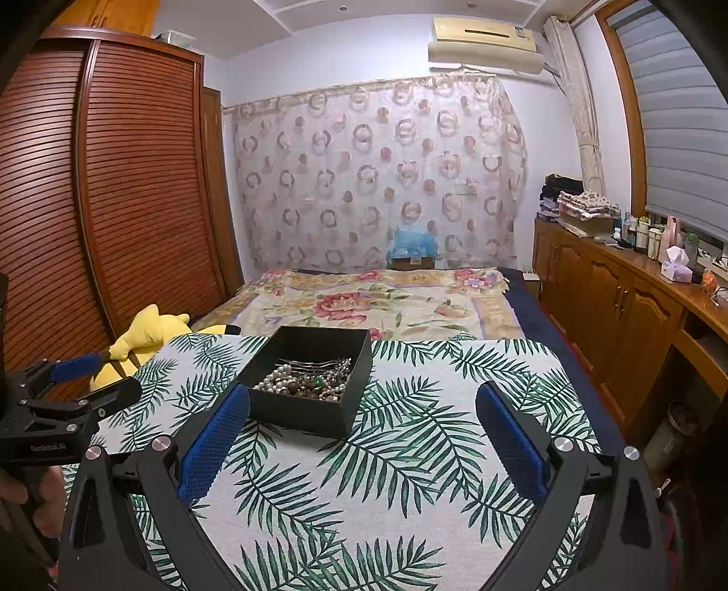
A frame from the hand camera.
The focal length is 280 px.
Q: How much distance separates the camera from the spot at <322, 276> in m? Reply in plain English.
A: The image puts the spot at <322, 276> at a depth of 1.56 m.
Q: Which of the spot at <392, 180> and the spot at <319, 278> is at the greater distance from the camera? Reply in plain English.
A: Of the spot at <392, 180> and the spot at <319, 278>, the one farther from the camera is the spot at <392, 180>.
Q: Is the spot at <231, 489> more than 0.4 m from where the picture was taken?
A: no
Q: The spot at <199, 193> is how far from the camera in m? Reply in plain English.
A: The image puts the spot at <199, 193> at a depth of 1.16 m.
